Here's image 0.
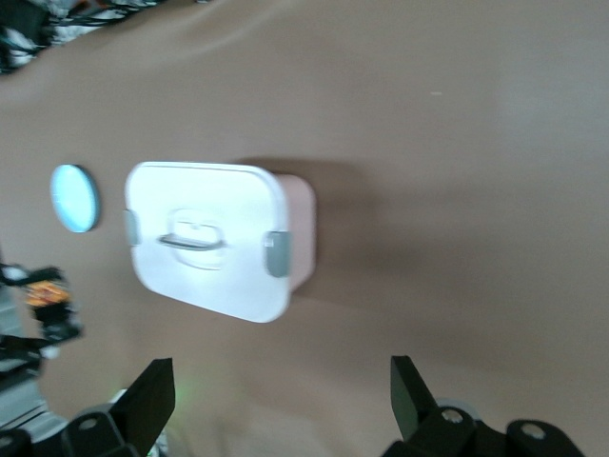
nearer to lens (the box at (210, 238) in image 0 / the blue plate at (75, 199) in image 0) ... The box
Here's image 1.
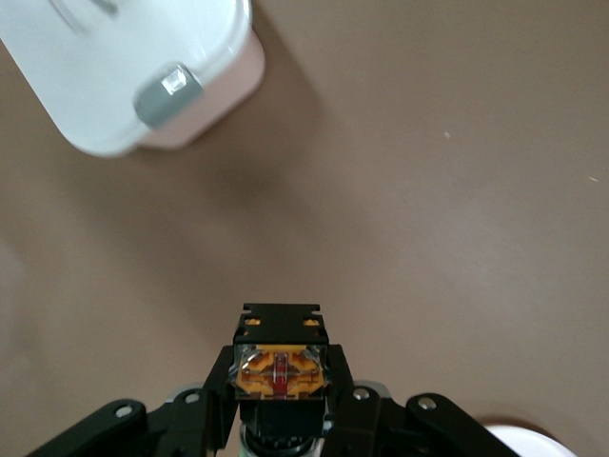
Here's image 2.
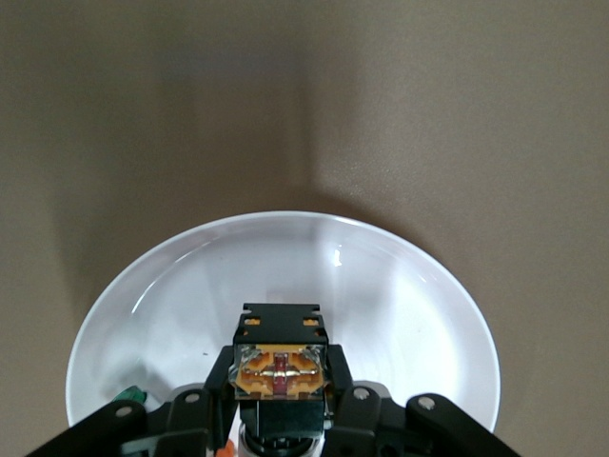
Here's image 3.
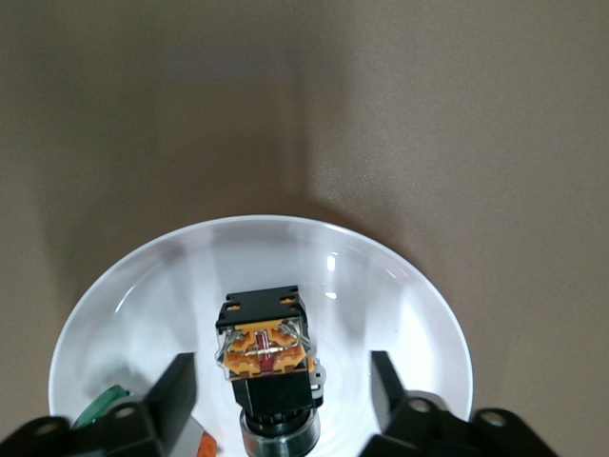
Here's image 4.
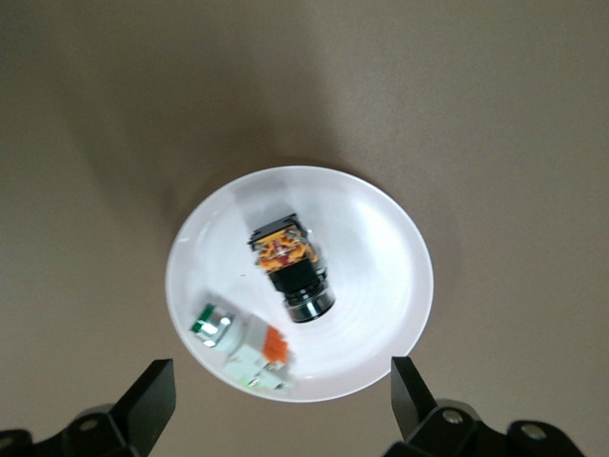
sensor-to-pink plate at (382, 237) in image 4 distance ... 25.4 cm
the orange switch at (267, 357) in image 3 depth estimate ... 14.2 cm
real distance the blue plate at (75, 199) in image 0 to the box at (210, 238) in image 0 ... 66.6 cm
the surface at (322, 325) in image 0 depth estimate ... 69.2 cm
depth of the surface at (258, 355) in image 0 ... 79.2 cm
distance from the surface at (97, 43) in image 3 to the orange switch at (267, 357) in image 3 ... 13.3 cm
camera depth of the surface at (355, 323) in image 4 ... 27.9 cm
